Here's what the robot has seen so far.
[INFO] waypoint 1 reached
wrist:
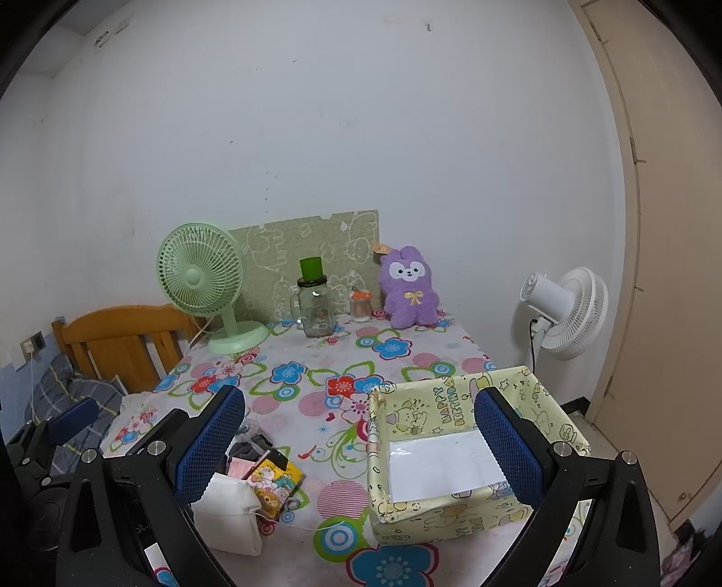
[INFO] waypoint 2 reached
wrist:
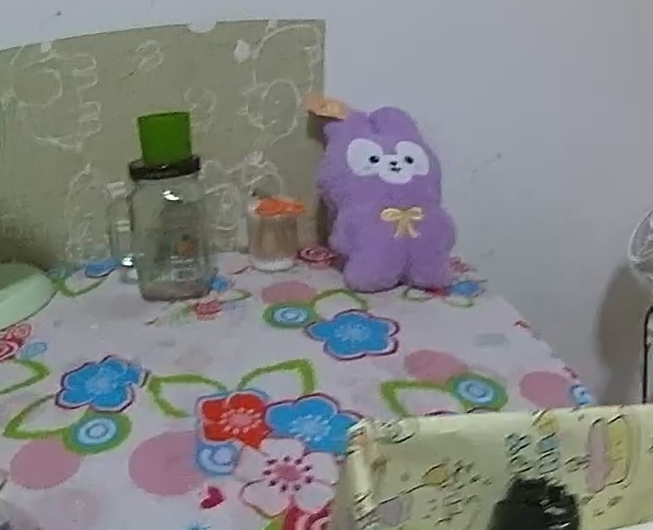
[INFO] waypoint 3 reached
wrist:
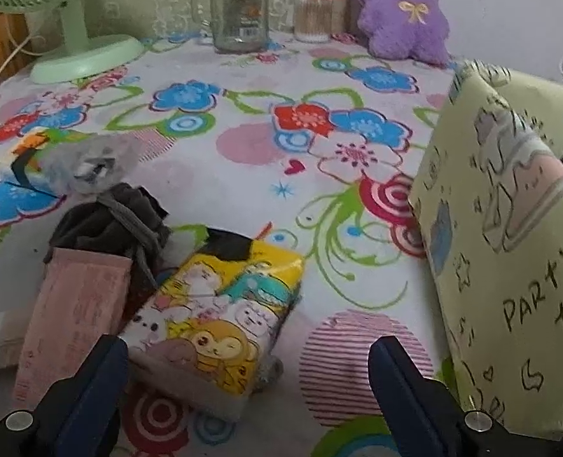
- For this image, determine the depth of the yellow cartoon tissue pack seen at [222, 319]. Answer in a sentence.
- Relative to the camera, the yellow cartoon tissue pack seen at [222, 319] sits at a depth of 136 millimeters.
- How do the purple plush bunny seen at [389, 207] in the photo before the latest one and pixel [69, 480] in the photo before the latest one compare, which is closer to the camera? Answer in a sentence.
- Between the purple plush bunny seen at [389, 207] in the photo before the latest one and pixel [69, 480] in the photo before the latest one, the one closer to the camera is pixel [69, 480] in the photo before the latest one.
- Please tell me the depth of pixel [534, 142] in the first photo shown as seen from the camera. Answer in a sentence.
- Measured from the camera, pixel [534, 142] in the first photo shown is 645 millimeters away.
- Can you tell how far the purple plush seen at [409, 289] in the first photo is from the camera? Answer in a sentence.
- The image puts the purple plush seen at [409, 289] in the first photo at a depth of 662 millimeters.
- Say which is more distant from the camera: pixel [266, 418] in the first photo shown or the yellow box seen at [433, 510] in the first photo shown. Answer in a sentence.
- Between pixel [266, 418] in the first photo shown and the yellow box seen at [433, 510] in the first photo shown, the more distant from the lens is pixel [266, 418] in the first photo shown.
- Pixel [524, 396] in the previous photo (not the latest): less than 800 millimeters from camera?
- yes
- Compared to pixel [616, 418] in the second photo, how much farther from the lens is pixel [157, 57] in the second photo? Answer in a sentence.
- The offset in depth of pixel [157, 57] in the second photo relative to pixel [616, 418] in the second photo is 386 millimeters.
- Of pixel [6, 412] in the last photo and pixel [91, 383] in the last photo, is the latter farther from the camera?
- no
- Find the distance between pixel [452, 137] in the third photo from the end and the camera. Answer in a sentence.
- The distance from the camera to pixel [452, 137] in the third photo from the end is 648 millimeters.
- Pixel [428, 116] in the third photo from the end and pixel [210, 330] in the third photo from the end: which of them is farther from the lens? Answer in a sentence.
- Comparing pixel [428, 116] in the third photo from the end with pixel [210, 330] in the third photo from the end, the object at greater depth is pixel [210, 330] in the third photo from the end.
